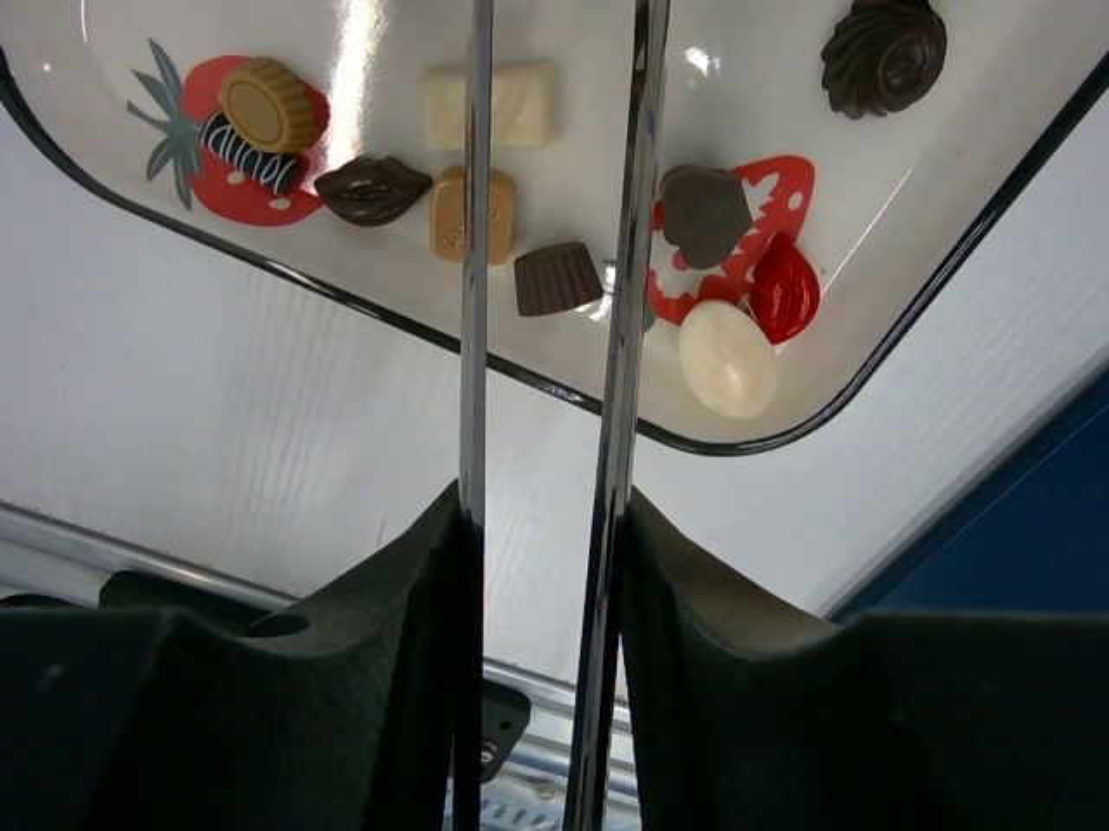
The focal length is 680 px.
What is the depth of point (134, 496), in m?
0.275
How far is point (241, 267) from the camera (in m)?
0.219
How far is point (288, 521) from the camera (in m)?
0.277
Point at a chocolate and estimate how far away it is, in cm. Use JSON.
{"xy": [558, 279], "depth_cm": 19.7}
